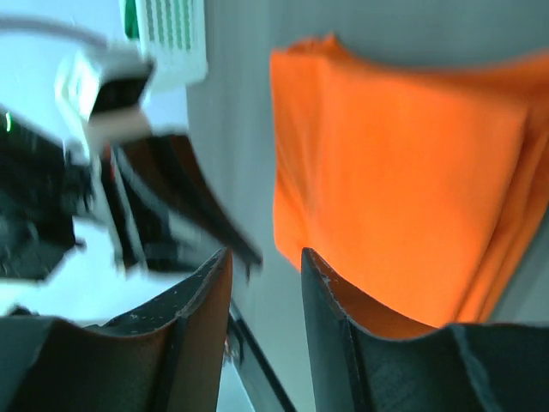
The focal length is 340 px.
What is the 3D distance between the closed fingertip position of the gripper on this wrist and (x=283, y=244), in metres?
0.207

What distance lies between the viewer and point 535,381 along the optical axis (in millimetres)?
31

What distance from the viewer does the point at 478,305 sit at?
16.7 cm

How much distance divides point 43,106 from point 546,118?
81.4cm

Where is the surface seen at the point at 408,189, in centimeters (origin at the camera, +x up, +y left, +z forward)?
(1.1, -7.4, 18.5)

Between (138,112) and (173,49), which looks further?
(173,49)

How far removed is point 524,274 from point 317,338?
0.121 metres

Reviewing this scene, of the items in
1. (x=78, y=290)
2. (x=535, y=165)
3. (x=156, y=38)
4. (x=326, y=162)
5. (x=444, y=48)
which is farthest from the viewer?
(x=78, y=290)

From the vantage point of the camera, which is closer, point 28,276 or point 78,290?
point 28,276

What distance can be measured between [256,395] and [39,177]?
0.507 metres

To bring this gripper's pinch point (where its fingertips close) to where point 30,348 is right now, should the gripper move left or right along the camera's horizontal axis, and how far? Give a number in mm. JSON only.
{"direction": "left", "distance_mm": 20}

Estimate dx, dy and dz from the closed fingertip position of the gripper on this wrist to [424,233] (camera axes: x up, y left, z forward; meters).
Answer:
(0.007, -0.085, 0.032)

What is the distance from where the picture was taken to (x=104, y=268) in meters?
0.880

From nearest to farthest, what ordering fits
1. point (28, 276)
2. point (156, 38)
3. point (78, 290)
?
1. point (28, 276)
2. point (156, 38)
3. point (78, 290)

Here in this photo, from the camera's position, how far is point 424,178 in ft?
0.574

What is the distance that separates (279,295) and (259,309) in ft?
0.310

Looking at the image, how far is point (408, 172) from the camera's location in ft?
0.601

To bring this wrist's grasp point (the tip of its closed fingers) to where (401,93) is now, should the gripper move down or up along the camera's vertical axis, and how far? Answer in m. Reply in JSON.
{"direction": "up", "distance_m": 0.082}

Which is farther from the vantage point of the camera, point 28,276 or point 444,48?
point 28,276

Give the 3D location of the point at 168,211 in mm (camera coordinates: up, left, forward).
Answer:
(-2, 72, 228)

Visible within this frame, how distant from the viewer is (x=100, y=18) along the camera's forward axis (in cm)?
65.9

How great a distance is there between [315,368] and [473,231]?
10.3 centimetres

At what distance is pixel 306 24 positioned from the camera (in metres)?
0.282

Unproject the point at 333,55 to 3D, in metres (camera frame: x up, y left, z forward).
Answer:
(0.108, -0.042, 0.236)

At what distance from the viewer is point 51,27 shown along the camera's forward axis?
63.3cm

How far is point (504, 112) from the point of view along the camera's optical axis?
0.440ft

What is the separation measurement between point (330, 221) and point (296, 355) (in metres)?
0.231
